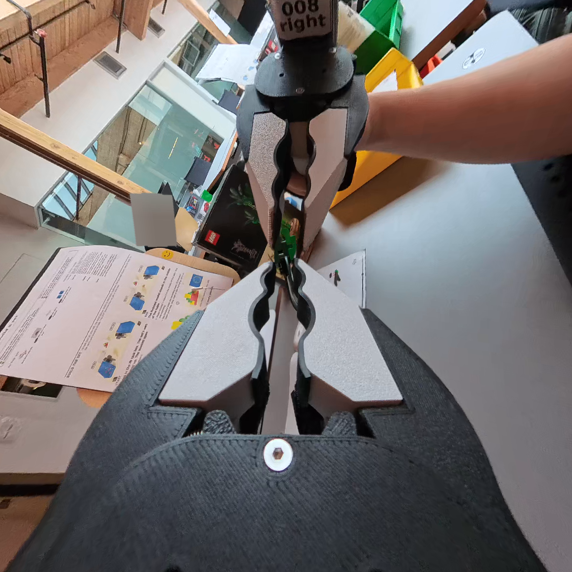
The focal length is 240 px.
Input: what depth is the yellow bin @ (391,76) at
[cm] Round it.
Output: That's 51 cm.
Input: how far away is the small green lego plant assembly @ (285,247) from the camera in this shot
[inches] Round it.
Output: 6 in, roughly.
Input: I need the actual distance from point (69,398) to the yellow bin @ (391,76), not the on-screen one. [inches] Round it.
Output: Estimated: 189 in.
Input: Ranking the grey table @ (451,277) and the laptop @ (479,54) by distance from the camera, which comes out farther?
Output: The laptop is the farther one.
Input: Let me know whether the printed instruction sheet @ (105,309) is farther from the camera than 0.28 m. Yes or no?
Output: yes
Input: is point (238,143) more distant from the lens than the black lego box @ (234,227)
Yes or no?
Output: yes
